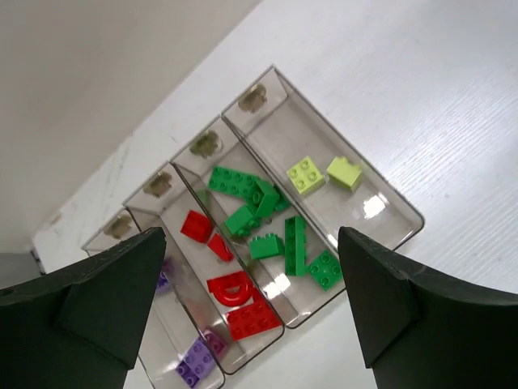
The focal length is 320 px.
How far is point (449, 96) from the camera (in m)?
0.339
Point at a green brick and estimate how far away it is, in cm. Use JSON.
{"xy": [294, 224], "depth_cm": 34.8}
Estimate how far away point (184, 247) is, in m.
0.412
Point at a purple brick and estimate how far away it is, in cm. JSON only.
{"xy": [182, 369], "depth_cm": 36.0}
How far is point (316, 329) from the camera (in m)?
0.340
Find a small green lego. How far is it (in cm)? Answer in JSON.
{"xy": [304, 176], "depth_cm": 35.5}
